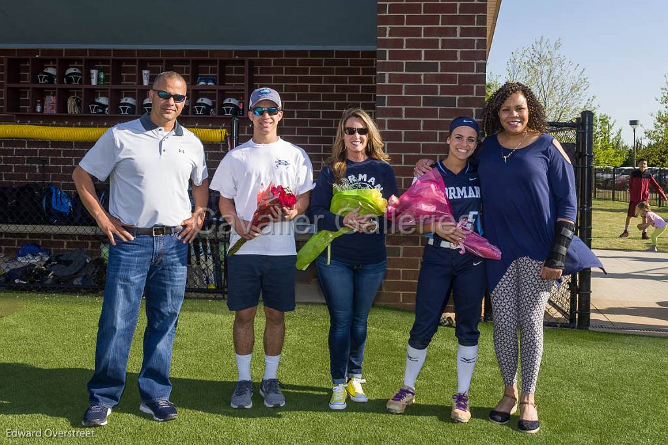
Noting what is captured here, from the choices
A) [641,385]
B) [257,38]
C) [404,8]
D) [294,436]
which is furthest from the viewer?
[257,38]

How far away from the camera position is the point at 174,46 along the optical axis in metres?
8.38

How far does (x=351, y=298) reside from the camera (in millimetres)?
3484

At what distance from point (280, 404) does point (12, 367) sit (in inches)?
81.9

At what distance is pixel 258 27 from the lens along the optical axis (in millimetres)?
7582

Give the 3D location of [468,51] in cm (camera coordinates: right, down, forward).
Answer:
(133, -170, 578)

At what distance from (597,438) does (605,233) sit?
1434 centimetres

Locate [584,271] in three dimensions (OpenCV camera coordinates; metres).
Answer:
(2.41, 0.48, 5.60)

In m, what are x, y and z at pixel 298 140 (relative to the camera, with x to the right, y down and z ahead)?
(-0.52, -1.19, 8.41)

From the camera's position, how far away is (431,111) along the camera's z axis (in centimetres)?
583

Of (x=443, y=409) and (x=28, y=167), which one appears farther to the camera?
(x=28, y=167)

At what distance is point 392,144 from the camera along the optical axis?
589 centimetres

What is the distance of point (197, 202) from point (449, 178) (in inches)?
61.0

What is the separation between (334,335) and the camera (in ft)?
11.5

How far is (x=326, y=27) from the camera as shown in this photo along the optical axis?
7531mm

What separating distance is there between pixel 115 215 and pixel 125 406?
3.87 feet

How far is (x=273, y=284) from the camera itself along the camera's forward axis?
137 inches

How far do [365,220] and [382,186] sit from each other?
0.89 feet

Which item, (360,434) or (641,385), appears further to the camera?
(641,385)

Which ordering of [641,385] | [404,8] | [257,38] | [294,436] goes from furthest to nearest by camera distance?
[257,38] > [404,8] > [641,385] > [294,436]

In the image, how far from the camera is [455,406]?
136 inches

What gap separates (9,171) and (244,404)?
22.5 ft
